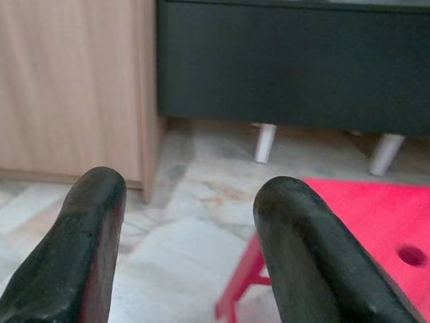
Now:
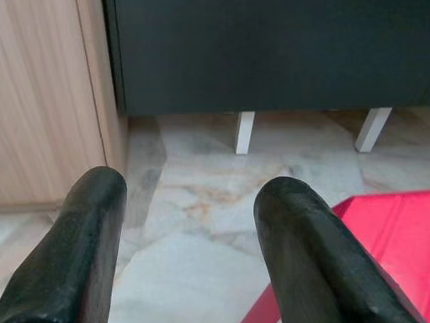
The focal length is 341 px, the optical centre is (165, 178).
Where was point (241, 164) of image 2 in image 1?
[258, 170]
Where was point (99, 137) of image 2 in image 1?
[138, 128]
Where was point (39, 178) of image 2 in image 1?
[87, 156]
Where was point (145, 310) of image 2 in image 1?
[156, 272]
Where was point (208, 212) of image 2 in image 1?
[221, 206]
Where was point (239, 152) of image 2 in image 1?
[258, 160]
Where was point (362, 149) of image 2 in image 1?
[374, 172]
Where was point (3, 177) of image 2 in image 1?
[61, 151]
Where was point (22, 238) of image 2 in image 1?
hidden
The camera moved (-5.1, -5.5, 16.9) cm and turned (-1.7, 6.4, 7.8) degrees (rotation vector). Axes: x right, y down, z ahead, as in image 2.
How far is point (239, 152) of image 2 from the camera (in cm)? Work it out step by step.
Same point in image 1: (258, 160)
Lens distortion: small
Corrected for the turn = (258, 160) rotated by (1.7, -6.4, -7.8) degrees = (215, 141)
Parallax in x = 215 - 239 = -24 px
Pixels from centre = 215 - 165 = 50 px
Depth = (focal length · move right - pixels from centre · move ahead) / parallax = (341 · (-5.1) - 50 · 16.9) / (-24) = (-1739.1 - 845) / (-24) = -2584.1 / (-24) = 107.7 cm
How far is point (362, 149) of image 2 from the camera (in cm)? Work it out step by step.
Same point in image 1: (374, 172)
Lens distortion: small
Corrected for the turn = (374, 172) rotated by (1.7, -6.4, -7.8) degrees = (322, 138)
Parallax in x = 322 - 362 = -40 px
Pixels from centre = 322 - 165 = 157 px
Depth = (focal length · move right - pixels from centre · move ahead) / parallax = (341 · (-5.1) - 157 · 16.9) / (-40) = (-1739.1 - 2653.3) / (-40) = -4392.4 / (-40) = 109.8 cm
